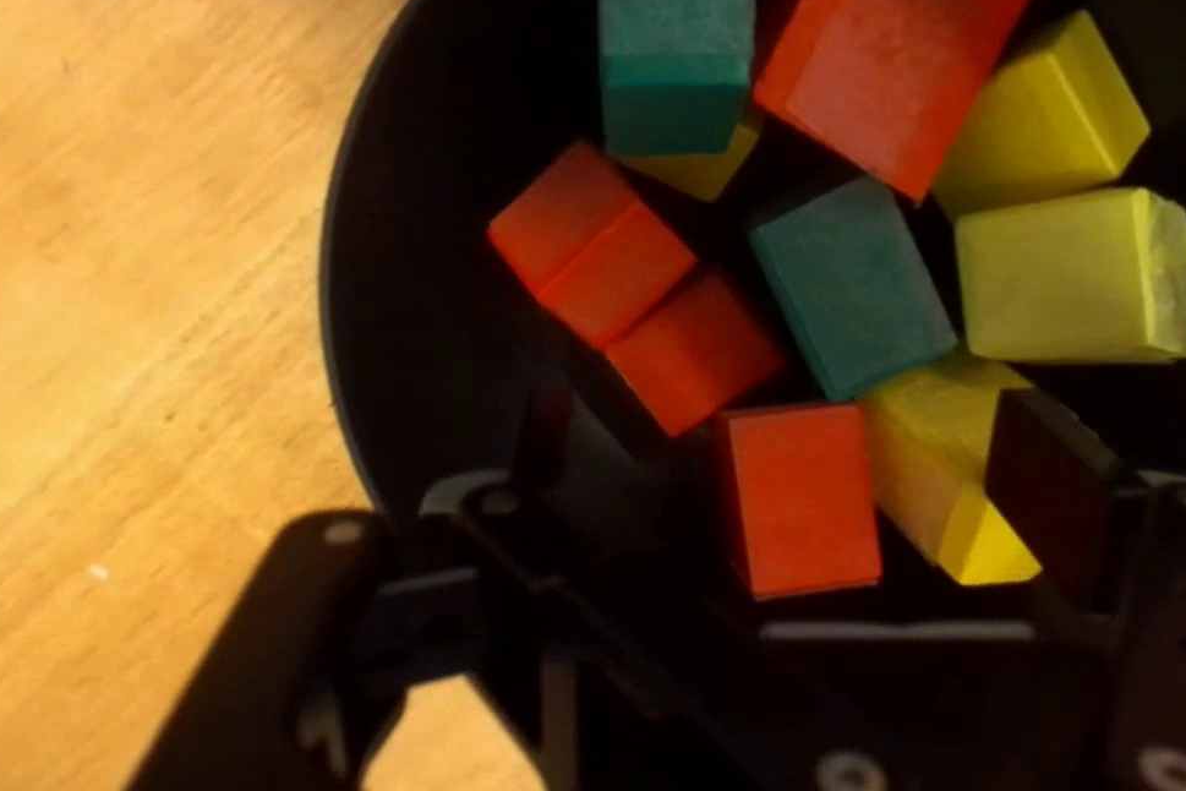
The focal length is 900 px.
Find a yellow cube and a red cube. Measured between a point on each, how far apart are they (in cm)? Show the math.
Yellow cube: at (928, 448), depth ≈ 17.1 cm
Red cube: at (804, 501), depth ≈ 17.9 cm
Offset across the image ≈ 2.5 cm
Depth offset = 17.9 - 17.1 = 0.8 cm
Total distance = √(offset across the image² + depth offset²) = √(2.5² + 0.8²) = 2.6 cm
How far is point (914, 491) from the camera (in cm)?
17.7
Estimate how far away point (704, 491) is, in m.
0.221
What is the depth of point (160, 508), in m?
0.244
